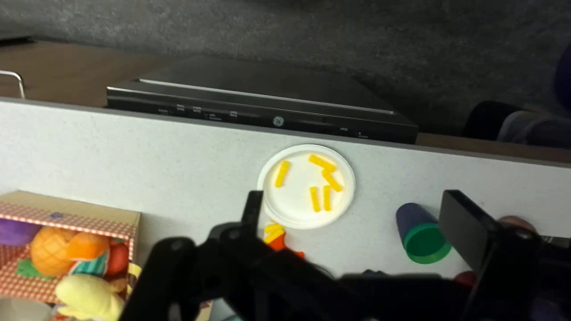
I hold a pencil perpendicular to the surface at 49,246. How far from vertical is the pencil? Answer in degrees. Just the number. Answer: 30
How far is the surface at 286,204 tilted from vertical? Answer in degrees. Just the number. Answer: 86
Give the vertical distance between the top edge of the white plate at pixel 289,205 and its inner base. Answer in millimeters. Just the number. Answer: 10
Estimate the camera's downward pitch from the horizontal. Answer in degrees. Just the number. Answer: 66
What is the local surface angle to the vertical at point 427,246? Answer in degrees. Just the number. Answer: 82
